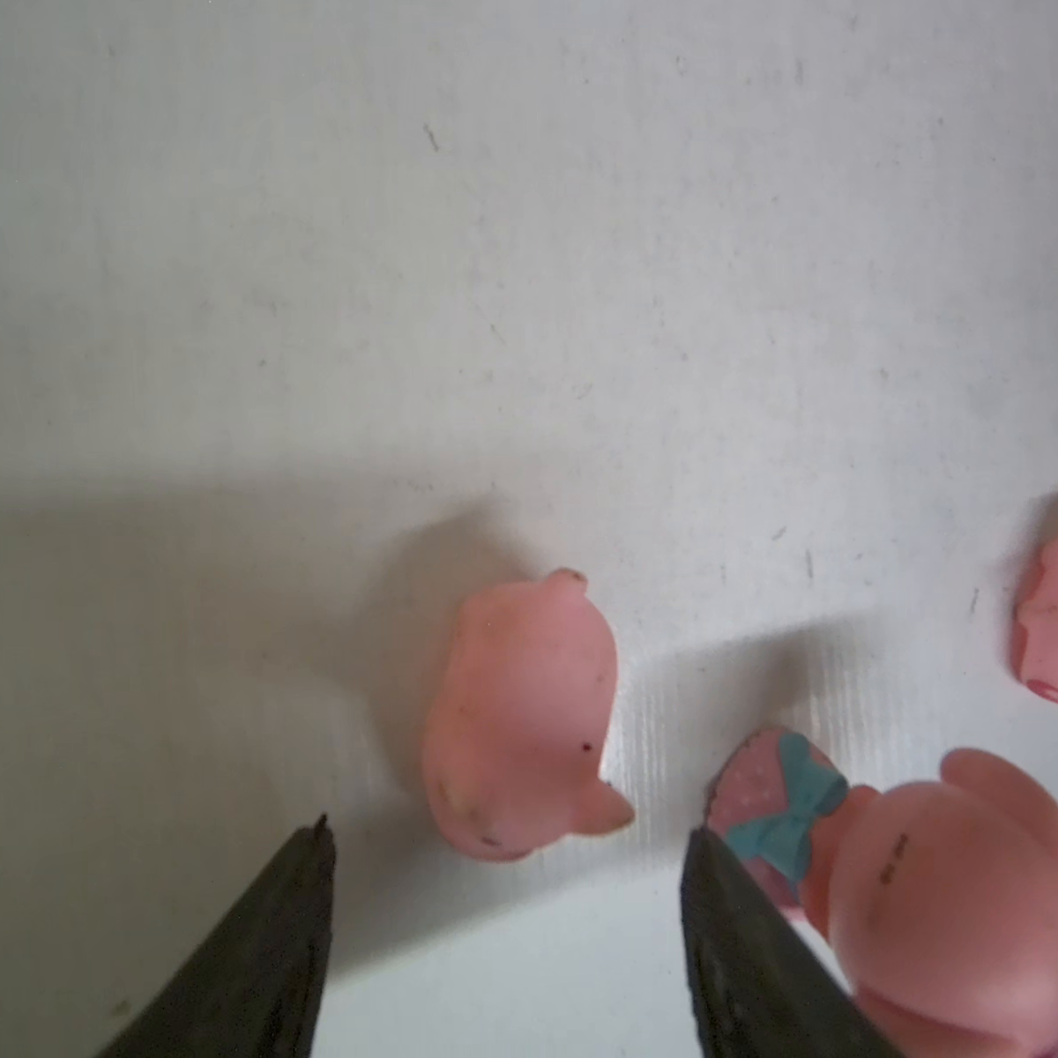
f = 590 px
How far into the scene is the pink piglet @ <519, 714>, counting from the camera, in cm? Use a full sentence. The depth of the pink piglet @ <519, 714> is 9.1 cm.
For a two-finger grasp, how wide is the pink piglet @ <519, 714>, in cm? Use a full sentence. The estimated width of the pink piglet @ <519, 714> is 3.1 cm.
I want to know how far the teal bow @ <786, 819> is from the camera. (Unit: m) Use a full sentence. Relative to the camera, the teal bow @ <786, 819> sits at a depth of 0.122 m.
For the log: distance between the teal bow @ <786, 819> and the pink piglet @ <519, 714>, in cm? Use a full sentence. distance from the teal bow @ <786, 819> to the pink piglet @ <519, 714> is roughly 7.0 cm
